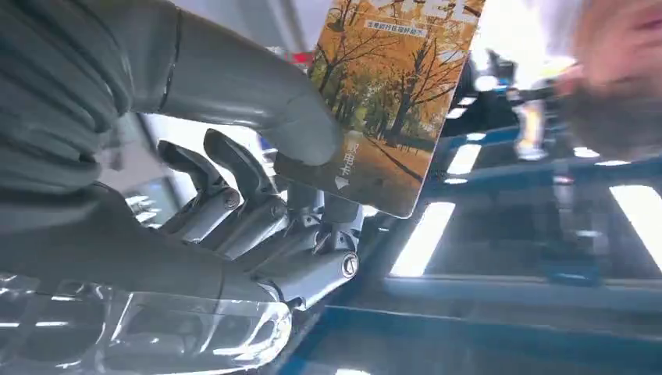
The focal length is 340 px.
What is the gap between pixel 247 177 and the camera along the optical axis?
0.152 m

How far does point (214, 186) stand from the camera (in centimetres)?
15.5

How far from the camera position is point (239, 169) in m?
0.152
